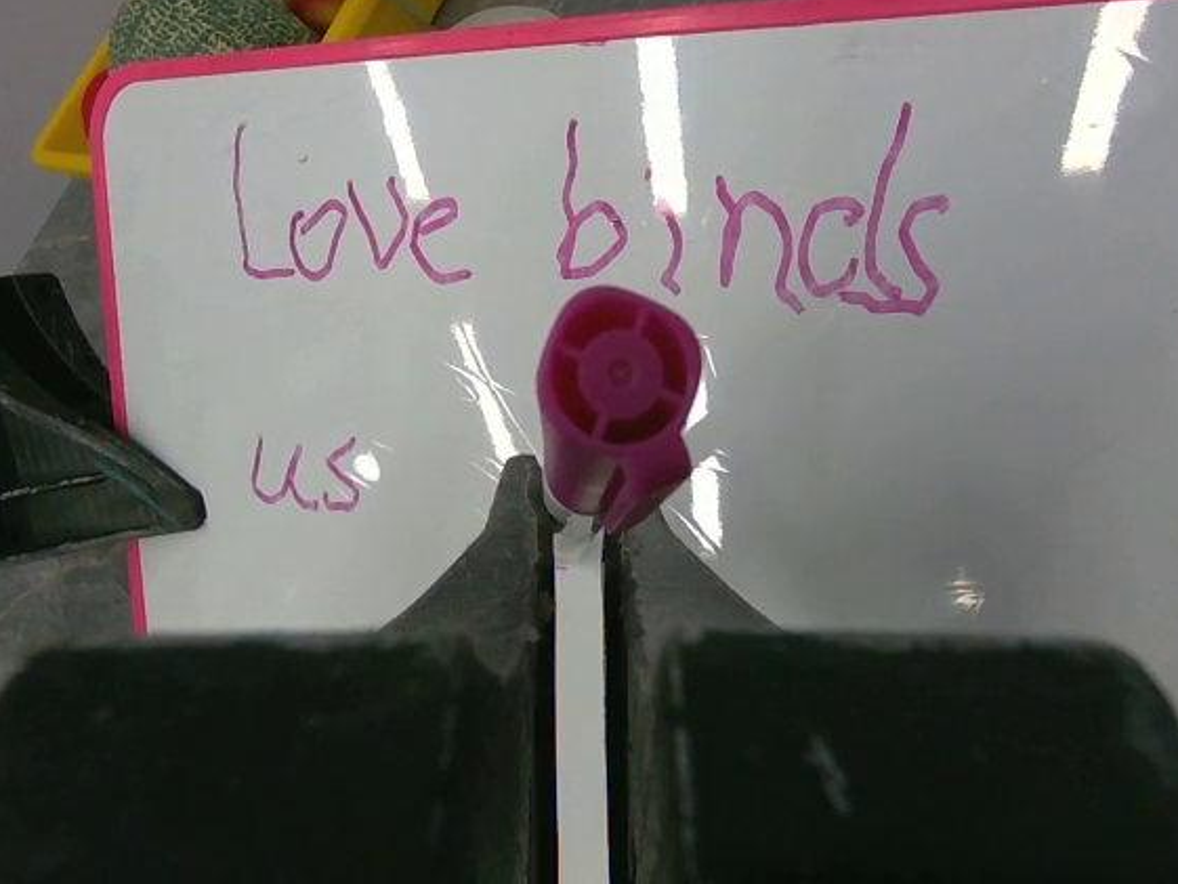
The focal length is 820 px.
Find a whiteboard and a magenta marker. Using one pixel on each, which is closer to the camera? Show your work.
Whiteboard: at (960, 244), depth ≈ 15.8 cm
Magenta marker: at (620, 370), depth ≈ 6.3 cm
Compare the depths: 6.3 < 15.8
Closer: magenta marker
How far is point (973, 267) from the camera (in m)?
0.157
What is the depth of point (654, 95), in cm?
18.3
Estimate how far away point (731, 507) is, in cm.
19.1
